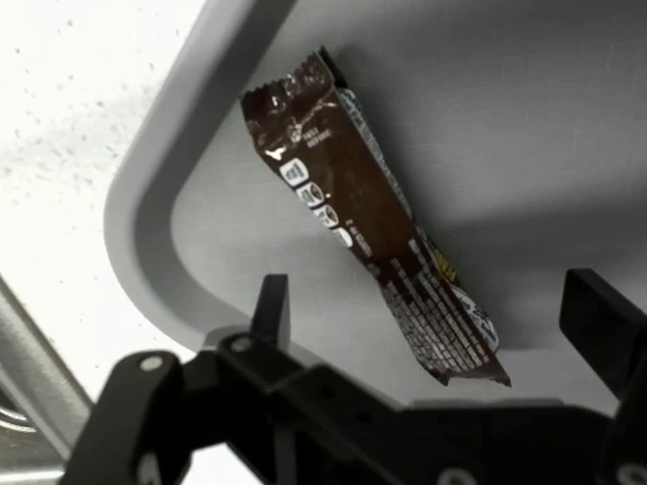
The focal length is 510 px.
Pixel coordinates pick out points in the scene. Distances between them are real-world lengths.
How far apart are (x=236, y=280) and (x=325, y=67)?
100 mm

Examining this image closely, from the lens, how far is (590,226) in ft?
0.597

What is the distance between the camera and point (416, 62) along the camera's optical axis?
0.158 metres

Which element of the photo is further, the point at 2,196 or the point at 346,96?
the point at 2,196

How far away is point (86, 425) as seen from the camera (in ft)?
0.296

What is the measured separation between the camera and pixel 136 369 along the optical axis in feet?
0.347

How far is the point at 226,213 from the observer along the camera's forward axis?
195 mm

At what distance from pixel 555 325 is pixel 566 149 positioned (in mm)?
77

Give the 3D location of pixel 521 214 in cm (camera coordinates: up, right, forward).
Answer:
(1.0, 7.2, 18.2)

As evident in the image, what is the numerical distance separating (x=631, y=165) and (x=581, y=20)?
0.173 ft

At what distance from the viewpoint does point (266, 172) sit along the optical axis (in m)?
0.184

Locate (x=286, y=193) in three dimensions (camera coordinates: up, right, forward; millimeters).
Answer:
(18, -14, 188)

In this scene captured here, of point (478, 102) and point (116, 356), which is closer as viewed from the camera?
point (478, 102)

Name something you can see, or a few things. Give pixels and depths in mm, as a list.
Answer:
- brown bar (361, 198): 155 mm

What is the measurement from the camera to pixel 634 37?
14.8 cm

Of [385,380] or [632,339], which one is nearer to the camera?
[632,339]

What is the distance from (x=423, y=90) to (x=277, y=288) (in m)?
0.079

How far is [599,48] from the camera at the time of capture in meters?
0.151
